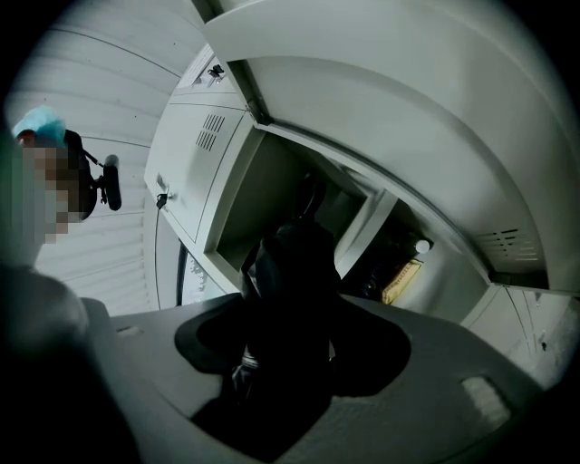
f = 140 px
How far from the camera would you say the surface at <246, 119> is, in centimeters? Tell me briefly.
In this image, the depth of the surface at <246, 119> is roughly 16.3cm.
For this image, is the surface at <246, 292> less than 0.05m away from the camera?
No
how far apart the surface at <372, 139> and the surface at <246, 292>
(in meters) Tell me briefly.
Between the surface at <372, 139> and the surface at <246, 292>, the distance is 0.160m.
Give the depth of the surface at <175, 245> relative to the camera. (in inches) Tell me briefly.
The surface at <175, 245> appears at a camera distance of 52.7in.
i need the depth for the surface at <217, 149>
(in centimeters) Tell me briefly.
The camera sees the surface at <217, 149> at a depth of 18.8cm.
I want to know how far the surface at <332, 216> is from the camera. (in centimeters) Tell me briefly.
The surface at <332, 216> lies at roughly 50.3cm from the camera.
